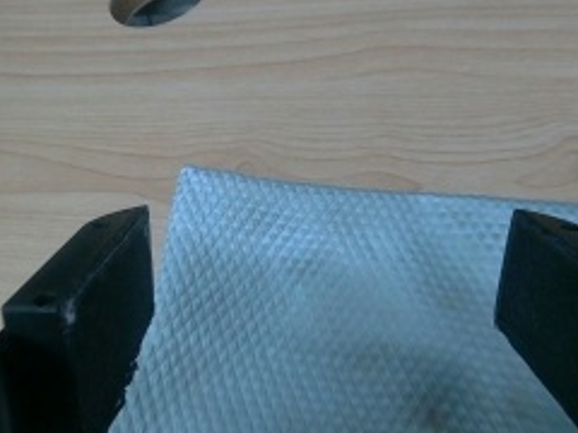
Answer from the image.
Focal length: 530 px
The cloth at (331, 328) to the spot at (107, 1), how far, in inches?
7.9 in

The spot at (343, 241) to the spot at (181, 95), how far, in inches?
3.9 in

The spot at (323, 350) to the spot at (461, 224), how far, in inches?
1.9 in

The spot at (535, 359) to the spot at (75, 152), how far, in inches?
6.7 in

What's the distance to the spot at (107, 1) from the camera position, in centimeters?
25.0 cm

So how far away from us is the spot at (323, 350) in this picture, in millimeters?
133 mm

